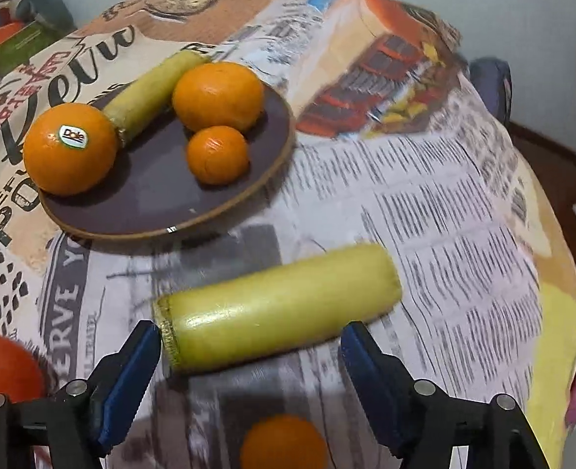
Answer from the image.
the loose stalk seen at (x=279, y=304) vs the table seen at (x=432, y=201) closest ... the loose stalk
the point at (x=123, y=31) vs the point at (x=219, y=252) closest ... the point at (x=219, y=252)
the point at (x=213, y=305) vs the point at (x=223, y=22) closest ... the point at (x=213, y=305)
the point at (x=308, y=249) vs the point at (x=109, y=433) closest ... the point at (x=109, y=433)
